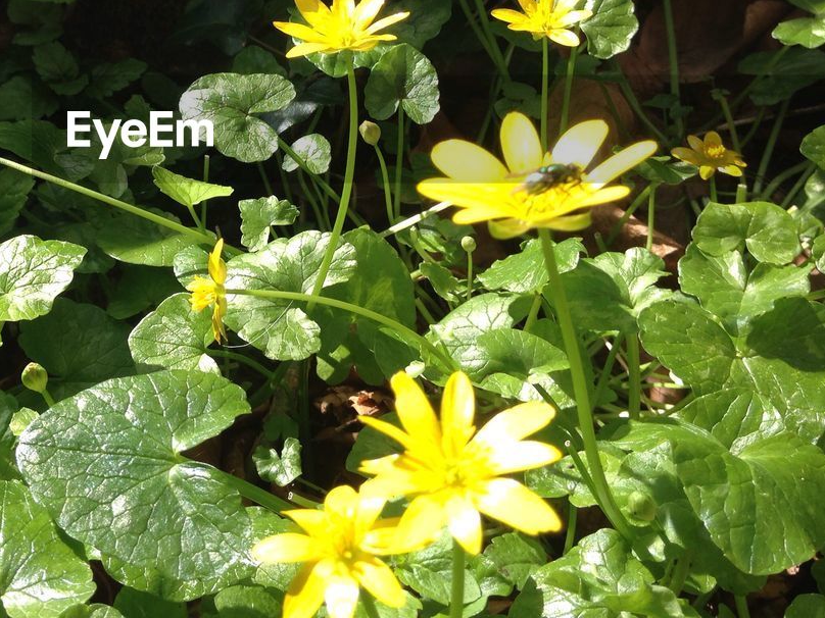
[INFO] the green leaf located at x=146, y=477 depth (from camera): 27.6cm
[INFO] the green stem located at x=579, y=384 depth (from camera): 25.2cm
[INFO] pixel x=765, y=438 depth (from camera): 27.6cm
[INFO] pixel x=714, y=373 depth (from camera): 29.2cm
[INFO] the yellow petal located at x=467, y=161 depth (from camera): 24.7cm
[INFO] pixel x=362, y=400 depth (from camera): 36.2cm
